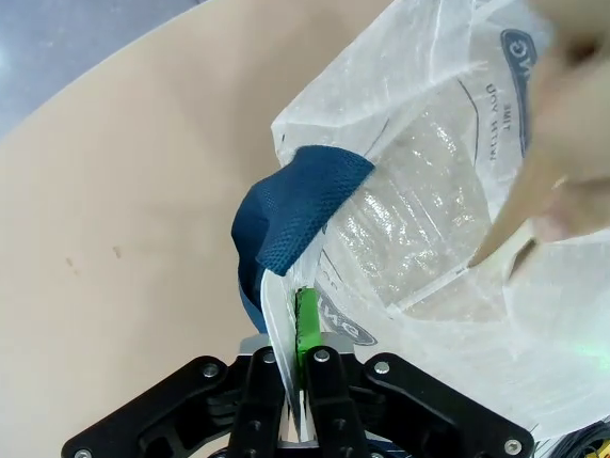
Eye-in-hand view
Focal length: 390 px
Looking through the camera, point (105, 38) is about 47 inches away.
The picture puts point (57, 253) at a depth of 14 inches.
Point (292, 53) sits 16 inches from the camera.
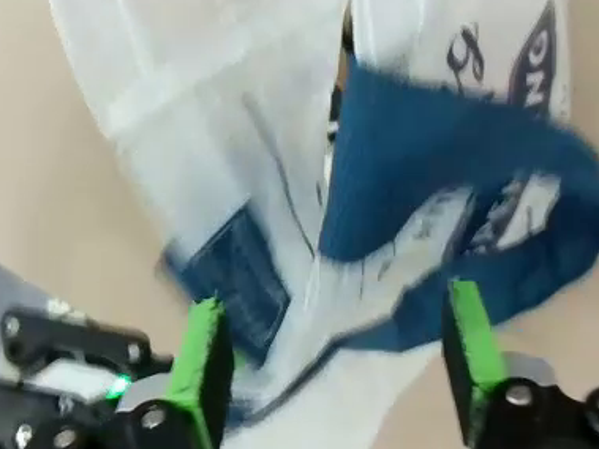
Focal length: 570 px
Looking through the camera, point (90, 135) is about 21 inches away.
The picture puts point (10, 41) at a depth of 22 inches.
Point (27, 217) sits 24 inches from the camera.
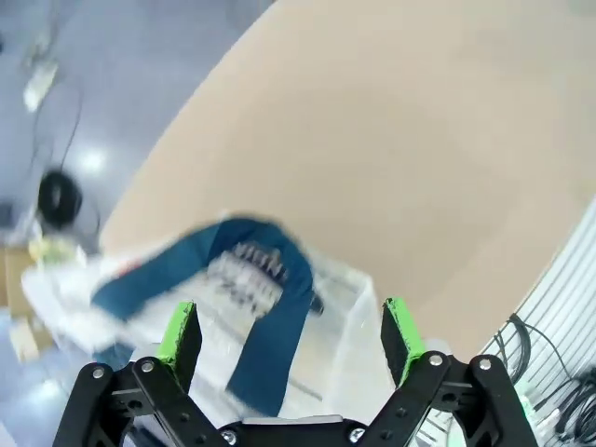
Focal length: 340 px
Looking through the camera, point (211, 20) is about 54 inches away.
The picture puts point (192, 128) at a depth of 20 inches.
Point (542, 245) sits 16 inches from the camera.
